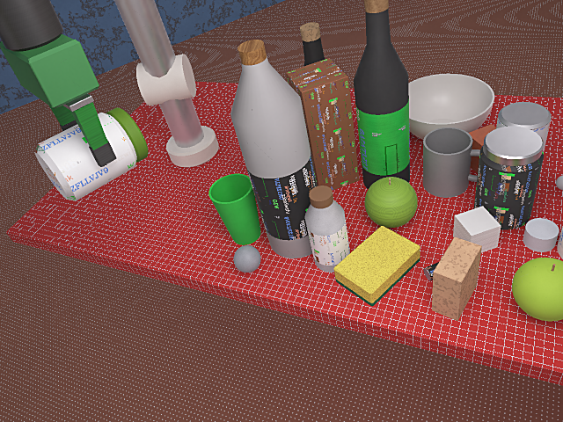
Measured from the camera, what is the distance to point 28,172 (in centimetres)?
220.6

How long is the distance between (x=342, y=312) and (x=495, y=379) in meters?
0.70

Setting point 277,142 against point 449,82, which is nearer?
point 277,142

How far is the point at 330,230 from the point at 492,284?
0.713ft

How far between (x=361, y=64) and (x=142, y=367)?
105.3 centimetres

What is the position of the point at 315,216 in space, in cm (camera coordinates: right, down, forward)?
(4.4, 0.7, 61.8)

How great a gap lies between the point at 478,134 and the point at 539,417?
2.272ft

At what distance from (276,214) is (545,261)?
32.9 centimetres

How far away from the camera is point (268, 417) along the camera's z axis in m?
1.16

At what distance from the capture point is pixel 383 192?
0.68 meters

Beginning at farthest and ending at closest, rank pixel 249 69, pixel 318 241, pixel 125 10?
pixel 125 10 > pixel 318 241 > pixel 249 69

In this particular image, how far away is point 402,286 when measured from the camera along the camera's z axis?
0.64 m

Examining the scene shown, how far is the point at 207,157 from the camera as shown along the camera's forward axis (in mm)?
925

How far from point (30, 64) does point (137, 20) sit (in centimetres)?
37.8

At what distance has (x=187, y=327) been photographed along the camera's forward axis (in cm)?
140.2

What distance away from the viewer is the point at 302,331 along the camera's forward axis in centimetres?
131.7

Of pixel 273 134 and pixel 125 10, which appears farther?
pixel 125 10

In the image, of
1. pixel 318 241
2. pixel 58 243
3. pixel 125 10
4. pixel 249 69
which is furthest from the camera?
pixel 58 243

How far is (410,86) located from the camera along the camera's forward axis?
2.868ft

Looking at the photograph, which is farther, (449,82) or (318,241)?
(449,82)

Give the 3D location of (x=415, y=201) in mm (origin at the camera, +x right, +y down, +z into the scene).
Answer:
(191, -13, 684)

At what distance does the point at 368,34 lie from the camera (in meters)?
0.62

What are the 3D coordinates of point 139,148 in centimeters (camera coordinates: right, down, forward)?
(-15.6, -6.9, 52.6)
